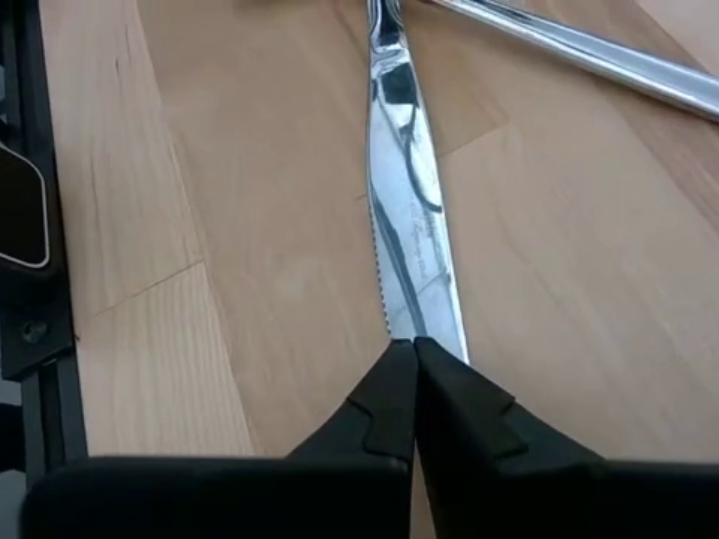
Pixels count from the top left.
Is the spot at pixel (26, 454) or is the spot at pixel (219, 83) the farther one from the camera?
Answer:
The spot at pixel (219, 83).
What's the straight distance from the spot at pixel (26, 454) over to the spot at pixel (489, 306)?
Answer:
About 0.128 metres.
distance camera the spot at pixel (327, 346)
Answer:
About 0.120 metres.
